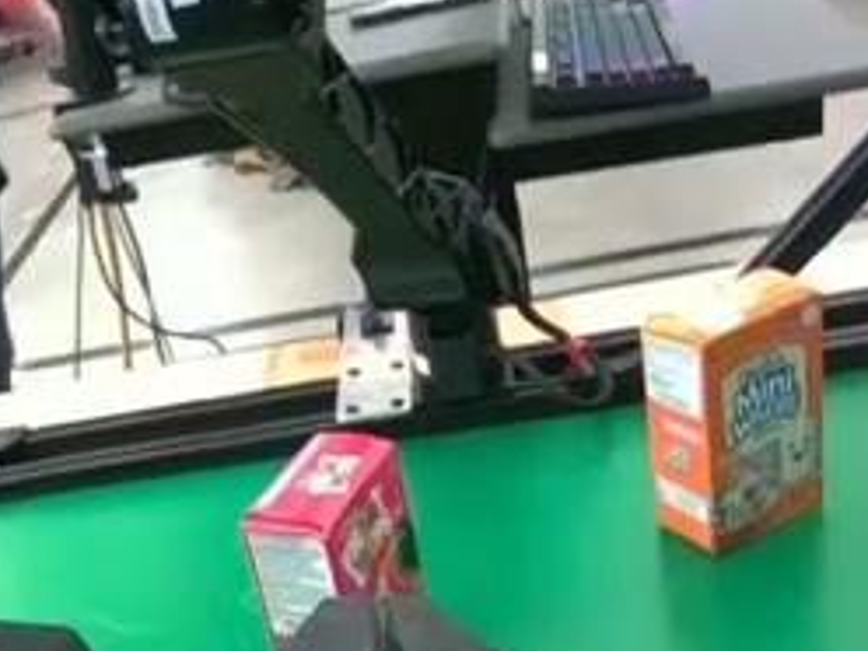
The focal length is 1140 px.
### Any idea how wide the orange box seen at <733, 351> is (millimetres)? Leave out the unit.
84

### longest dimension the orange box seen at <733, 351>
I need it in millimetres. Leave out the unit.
132

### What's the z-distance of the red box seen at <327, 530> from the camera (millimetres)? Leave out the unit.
457

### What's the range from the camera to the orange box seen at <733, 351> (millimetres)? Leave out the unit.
522

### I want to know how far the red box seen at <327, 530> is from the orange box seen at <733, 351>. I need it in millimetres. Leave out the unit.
216

